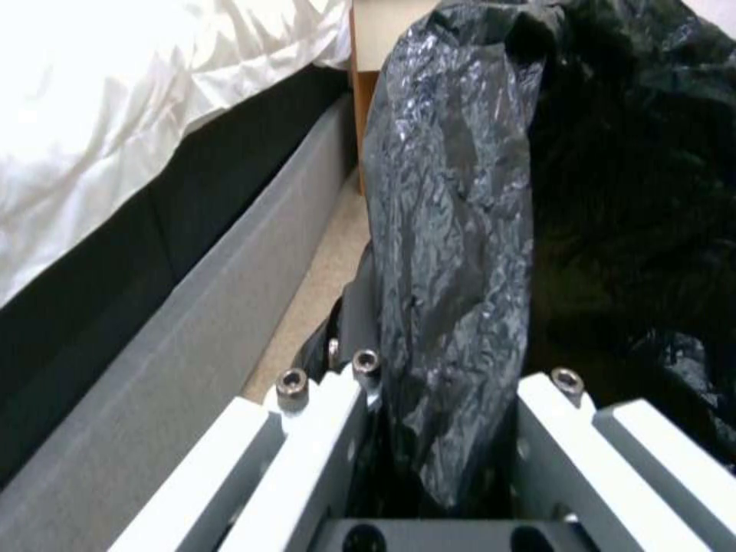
Which sits in front relative to the camera, the spot at <359, 392> or the spot at <272, 153>? Tell me briefly.
The spot at <359, 392>.

Tell me the distance from the camera to the spot at <265, 243>. Give it in centimetres. Tell me briefly.
Approximately 69.0 centimeters.

Looking at this photo, what's the depth of the spot at <346, 410>? Give it in centimetres. Tell me briefly.
8.3 centimeters or so.

Estimate depth: the spot at <123, 226>. Give it in centimetres. Tell me briefly.
Approximately 43.1 centimeters.

how far apart the spot at <265, 243> and the spot at <148, 146>
Give it in centimetres. Tell me briefly.
~31.3 centimeters

Let me know the depth of the spot at <148, 146>. Give it in centimetres. Tell me briefly.
Maybe 38.4 centimeters.

Say the depth of the spot at <74, 372>. Give it in centimetres. Tell me briefly.
About 38.0 centimeters.

